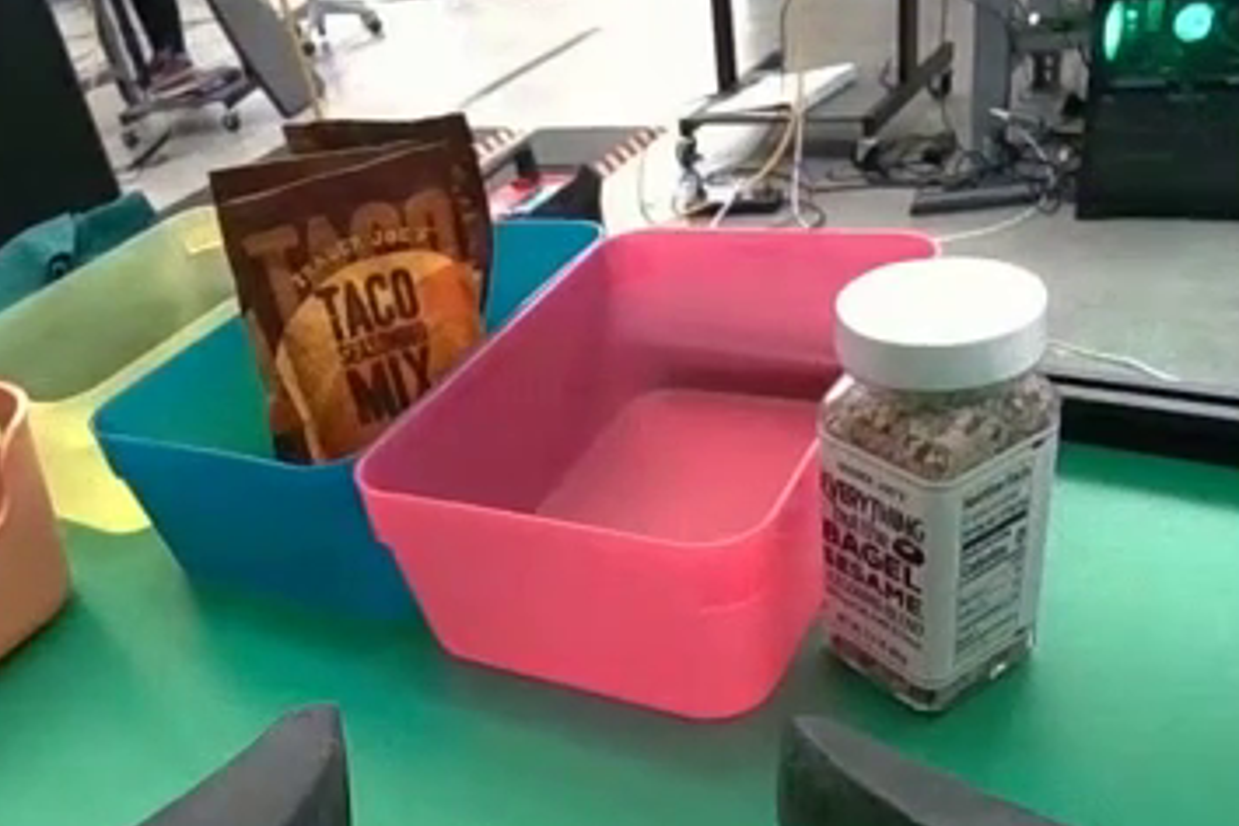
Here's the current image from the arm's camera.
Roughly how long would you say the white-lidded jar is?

4.4 inches

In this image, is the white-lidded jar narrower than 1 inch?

nope

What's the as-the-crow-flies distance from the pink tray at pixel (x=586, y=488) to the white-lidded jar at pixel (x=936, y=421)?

6.9 inches

